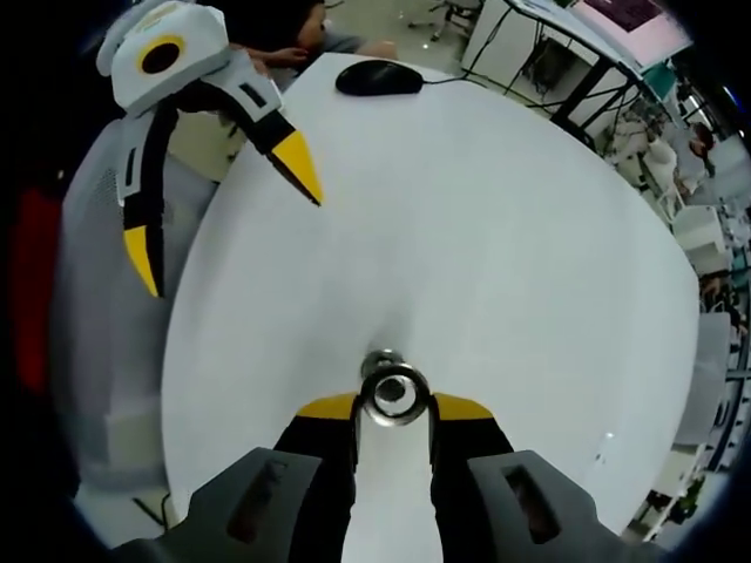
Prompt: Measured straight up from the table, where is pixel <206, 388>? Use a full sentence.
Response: Pixel <206, 388> is 0.0 cm above the table.

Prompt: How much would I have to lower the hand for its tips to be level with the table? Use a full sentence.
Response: The fingertips are 8.2 cm off the table.

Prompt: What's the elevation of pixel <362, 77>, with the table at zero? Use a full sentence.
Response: Measured up from the table, pixel <362, 77> is at 2.6 cm.

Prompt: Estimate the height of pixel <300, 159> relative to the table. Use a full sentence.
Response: Measured up from the table, pixel <300, 159> is at 9.3 cm.

